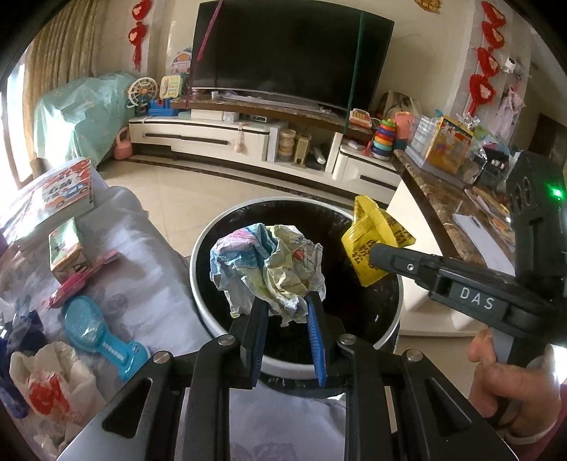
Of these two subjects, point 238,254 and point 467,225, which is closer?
point 238,254

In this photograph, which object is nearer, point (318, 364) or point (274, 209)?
point (318, 364)

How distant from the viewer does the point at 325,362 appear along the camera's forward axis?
2.70 inches

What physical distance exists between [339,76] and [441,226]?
962 mm

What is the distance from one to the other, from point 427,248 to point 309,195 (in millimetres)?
726

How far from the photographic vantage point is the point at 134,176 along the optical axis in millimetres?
1100

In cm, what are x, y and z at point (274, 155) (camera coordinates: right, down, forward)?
(-7.6, -50.0, 116.8)

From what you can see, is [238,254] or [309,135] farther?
[309,135]

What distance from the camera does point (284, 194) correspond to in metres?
1.17

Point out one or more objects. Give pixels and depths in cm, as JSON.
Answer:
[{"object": "black liner", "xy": [201, 248], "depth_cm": 19.5}]

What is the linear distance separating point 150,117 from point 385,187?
1.60 metres

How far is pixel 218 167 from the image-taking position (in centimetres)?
124.6

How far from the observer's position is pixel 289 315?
0.11 metres

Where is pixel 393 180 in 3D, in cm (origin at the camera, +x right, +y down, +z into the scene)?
(59.7, -35.8, 110.5)

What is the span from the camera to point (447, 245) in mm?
469

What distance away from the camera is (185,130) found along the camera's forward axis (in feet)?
3.62

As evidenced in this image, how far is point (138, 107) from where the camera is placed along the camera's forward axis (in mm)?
1068

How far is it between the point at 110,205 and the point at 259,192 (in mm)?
968
